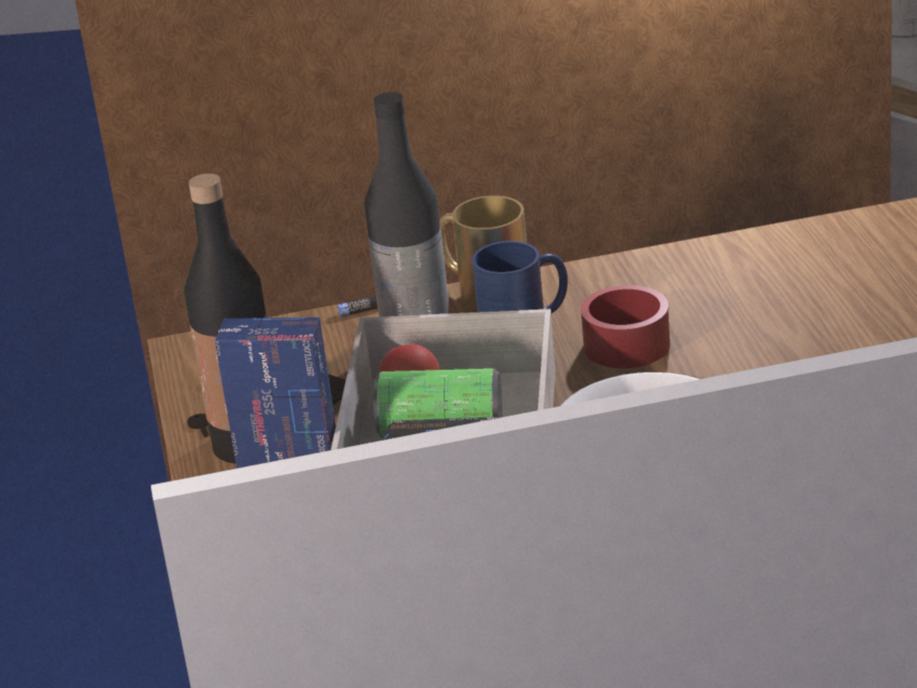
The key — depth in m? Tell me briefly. It's roughly 2.29 meters from the lens.
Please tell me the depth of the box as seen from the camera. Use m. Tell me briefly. Depth: 2.09 meters.
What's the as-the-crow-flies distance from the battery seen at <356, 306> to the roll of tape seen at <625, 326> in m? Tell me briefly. I'd say 0.33 meters.
